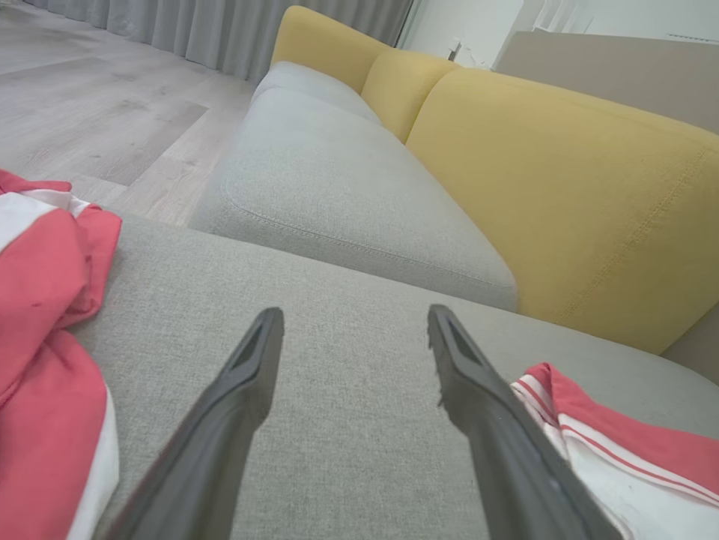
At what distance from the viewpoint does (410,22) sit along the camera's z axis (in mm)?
3030

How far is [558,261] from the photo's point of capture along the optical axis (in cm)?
66.0

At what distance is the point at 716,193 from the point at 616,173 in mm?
135

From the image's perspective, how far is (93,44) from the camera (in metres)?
2.328

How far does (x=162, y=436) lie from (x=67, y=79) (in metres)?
2.105

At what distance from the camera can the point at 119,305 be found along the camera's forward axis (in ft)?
0.726

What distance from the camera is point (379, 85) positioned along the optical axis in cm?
215.8

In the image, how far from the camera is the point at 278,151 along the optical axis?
672 millimetres

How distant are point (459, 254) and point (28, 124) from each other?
1.406 m

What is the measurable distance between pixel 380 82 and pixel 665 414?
2.169 meters

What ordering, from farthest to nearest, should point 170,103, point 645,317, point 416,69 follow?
point 170,103
point 416,69
point 645,317

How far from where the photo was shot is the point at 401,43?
3.112 m

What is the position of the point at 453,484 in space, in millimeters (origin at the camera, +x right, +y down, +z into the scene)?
(53, 120, 199)

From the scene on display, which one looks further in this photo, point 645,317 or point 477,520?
point 645,317

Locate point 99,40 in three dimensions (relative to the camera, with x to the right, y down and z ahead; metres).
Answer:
(-1.802, -1.601, 2.497)

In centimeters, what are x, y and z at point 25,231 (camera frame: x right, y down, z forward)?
(-18.7, -2.2, 19.7)

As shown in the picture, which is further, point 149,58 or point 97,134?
point 149,58

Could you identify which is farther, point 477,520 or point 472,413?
point 477,520

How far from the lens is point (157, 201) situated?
1.056 meters

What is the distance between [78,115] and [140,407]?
163.3cm

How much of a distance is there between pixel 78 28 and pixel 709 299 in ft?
12.177

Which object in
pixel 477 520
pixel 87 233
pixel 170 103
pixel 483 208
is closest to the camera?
pixel 477 520

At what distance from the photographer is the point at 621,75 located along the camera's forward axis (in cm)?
103.8
